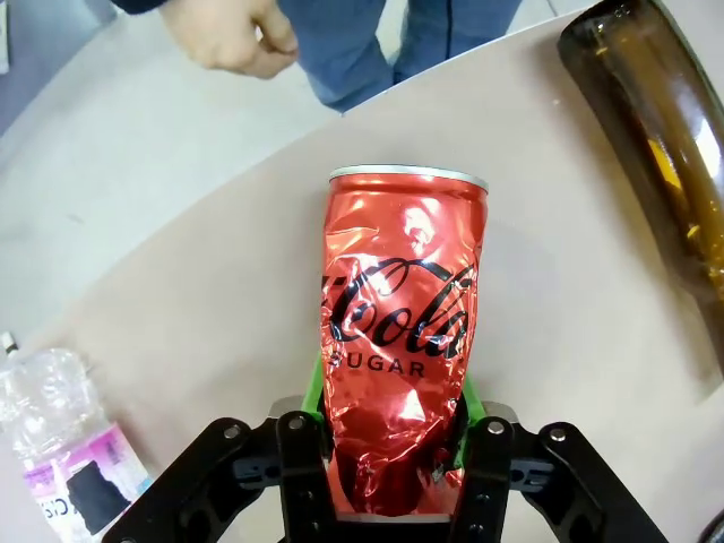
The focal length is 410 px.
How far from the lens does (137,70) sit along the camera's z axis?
39.82 inches

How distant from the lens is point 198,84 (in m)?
1.004

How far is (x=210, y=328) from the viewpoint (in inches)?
6.31

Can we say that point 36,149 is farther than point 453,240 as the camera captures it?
Yes

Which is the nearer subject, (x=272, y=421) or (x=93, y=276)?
(x=272, y=421)

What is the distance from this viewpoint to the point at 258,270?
6.23 inches

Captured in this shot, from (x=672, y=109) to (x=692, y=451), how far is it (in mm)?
176

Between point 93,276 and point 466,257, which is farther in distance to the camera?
point 93,276

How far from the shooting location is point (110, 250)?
41.27 inches

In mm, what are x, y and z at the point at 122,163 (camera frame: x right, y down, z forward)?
(-700, -333, 1029)

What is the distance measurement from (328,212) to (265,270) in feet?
0.165

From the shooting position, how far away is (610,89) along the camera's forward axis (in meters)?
0.118

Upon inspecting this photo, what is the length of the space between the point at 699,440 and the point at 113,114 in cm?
140.7

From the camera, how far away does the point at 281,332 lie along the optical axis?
0.159m

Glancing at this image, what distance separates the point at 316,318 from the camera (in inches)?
6.25

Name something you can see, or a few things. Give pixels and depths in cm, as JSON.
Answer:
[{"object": "dented red Coca-Cola can", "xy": [401, 327], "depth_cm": 11.0}]

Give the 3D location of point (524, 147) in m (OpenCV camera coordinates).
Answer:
(0.066, -0.052, 0.152)

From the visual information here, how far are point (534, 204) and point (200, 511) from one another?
155mm
